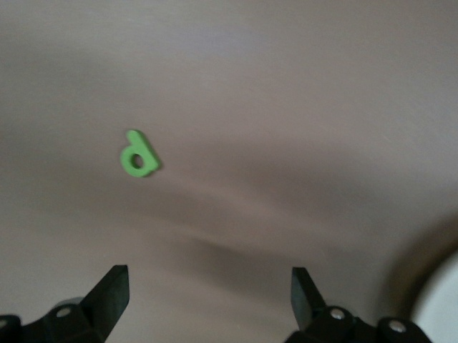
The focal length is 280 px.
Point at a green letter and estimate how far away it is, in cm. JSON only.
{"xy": [140, 149], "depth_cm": 20.0}
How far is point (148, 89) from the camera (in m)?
0.196
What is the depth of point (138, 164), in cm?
20.9
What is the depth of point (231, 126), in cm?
19.9
